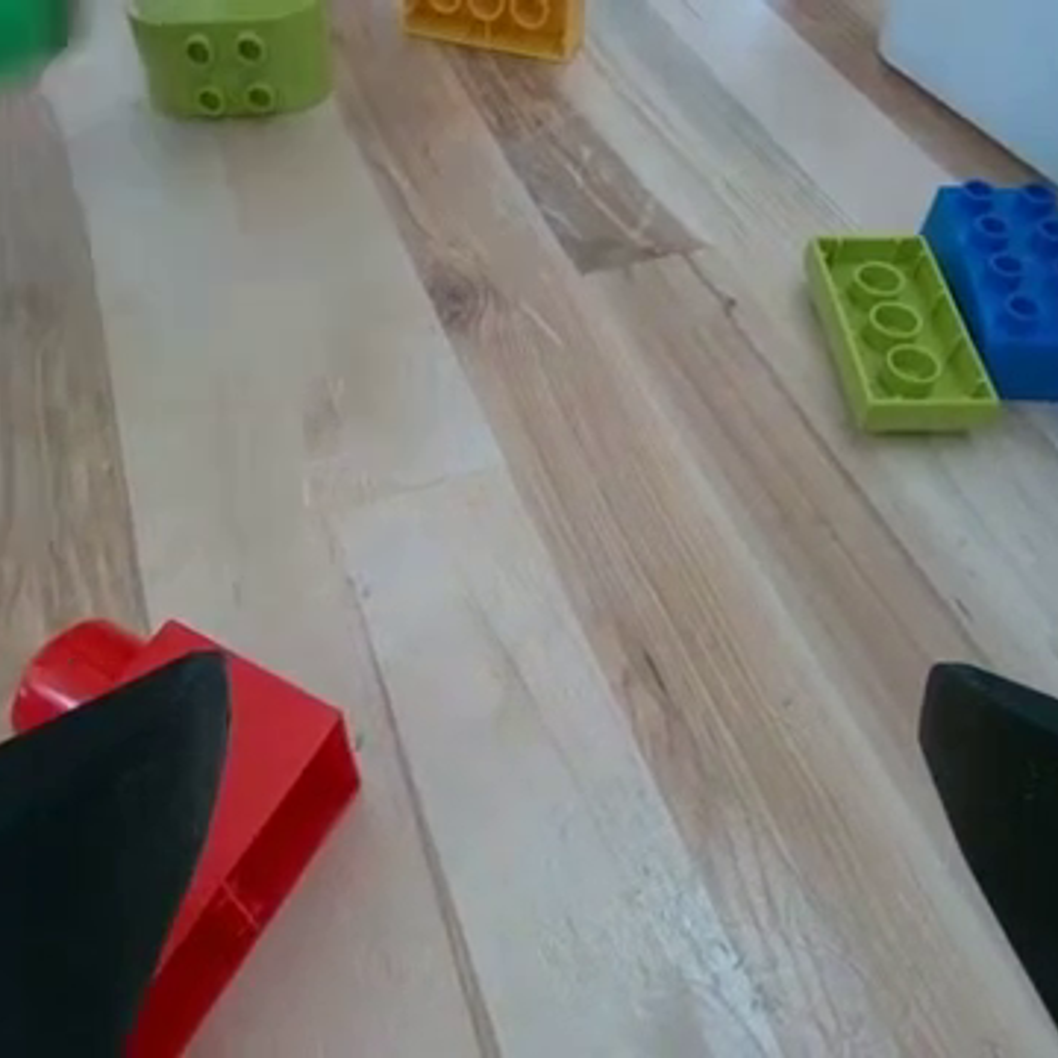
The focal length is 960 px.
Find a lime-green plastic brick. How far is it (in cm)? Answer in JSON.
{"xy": [918, 386], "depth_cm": 23.2}
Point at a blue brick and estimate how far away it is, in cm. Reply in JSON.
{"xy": [997, 230], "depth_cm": 25.6}
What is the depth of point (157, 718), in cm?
8.7
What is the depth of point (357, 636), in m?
0.20
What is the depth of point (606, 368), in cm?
25.1
